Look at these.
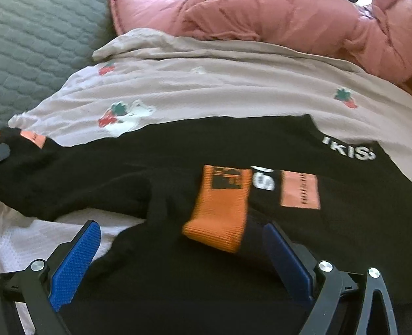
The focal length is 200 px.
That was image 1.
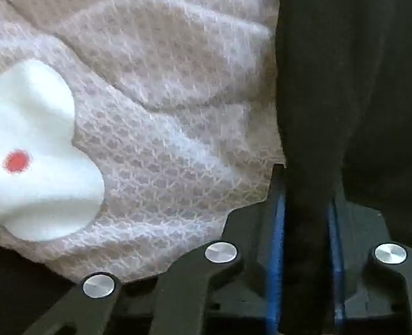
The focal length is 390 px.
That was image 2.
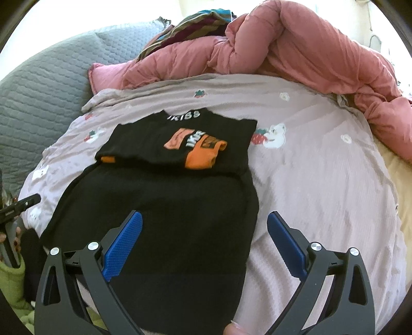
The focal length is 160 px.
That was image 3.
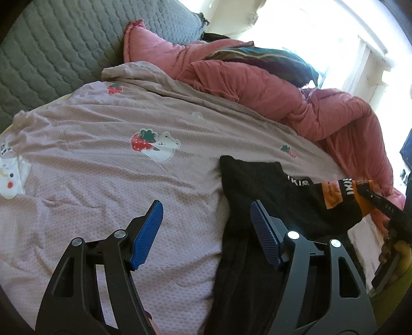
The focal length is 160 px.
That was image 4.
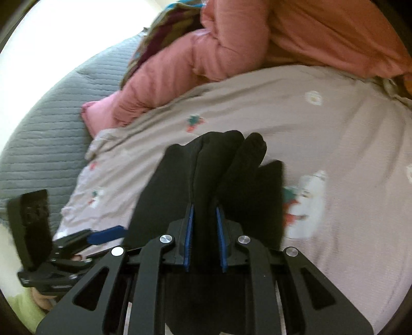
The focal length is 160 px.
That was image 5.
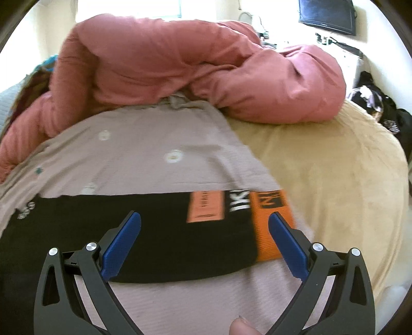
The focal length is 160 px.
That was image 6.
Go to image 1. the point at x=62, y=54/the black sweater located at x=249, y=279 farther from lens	point at x=62, y=54
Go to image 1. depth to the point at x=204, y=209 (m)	0.188
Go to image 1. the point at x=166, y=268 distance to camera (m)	0.149
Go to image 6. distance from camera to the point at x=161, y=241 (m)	0.166
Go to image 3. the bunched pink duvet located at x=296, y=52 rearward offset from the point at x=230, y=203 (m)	0.158
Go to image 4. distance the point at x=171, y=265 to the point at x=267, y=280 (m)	0.117
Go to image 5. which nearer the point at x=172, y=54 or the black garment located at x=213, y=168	black garment located at x=213, y=168
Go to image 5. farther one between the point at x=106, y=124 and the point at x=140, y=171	point at x=106, y=124
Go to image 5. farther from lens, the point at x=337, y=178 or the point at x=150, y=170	point at x=150, y=170
